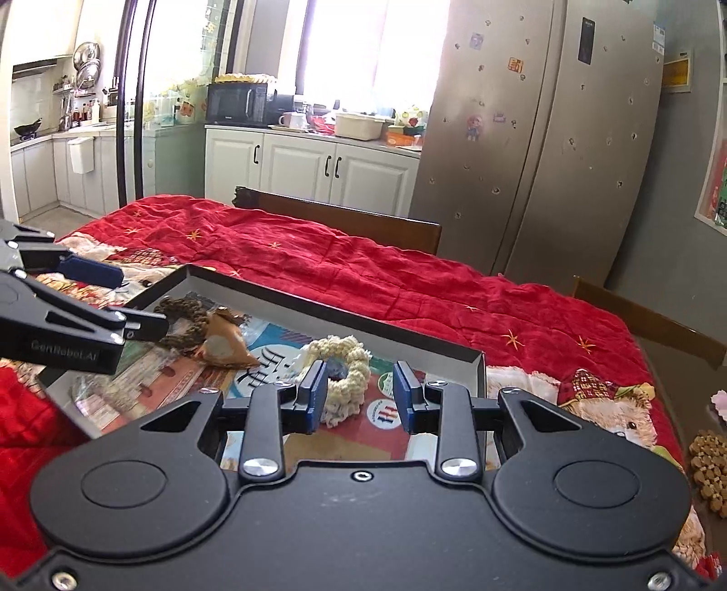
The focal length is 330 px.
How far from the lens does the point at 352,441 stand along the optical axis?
0.746ft

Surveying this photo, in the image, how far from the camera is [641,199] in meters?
1.028

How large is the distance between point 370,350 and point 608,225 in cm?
128.0

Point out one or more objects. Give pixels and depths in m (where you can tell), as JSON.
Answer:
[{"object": "packet", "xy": [226, 348], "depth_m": 0.252}, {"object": "cream ring", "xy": [338, 368]}, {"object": "brown ring", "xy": [183, 318]}]

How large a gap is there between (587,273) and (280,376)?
4.465 ft

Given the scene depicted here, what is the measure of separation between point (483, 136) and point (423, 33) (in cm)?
109.8

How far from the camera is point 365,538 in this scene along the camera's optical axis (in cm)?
4.0

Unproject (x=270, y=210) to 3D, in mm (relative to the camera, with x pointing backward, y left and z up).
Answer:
(-719, 201, 167)

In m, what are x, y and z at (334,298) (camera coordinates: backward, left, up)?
(-0.390, 0.031, -0.013)

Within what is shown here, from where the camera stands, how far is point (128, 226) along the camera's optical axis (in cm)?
47.9

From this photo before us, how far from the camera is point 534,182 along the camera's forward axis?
1.118 m

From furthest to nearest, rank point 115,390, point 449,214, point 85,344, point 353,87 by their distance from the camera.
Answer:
point 353,87 > point 449,214 > point 115,390 > point 85,344

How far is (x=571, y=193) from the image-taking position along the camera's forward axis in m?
1.082

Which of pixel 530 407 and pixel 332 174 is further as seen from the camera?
pixel 332 174

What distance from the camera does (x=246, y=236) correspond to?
1.621ft

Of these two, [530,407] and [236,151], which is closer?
[530,407]

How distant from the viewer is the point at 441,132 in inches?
45.29

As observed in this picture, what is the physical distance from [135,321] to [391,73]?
2123 mm
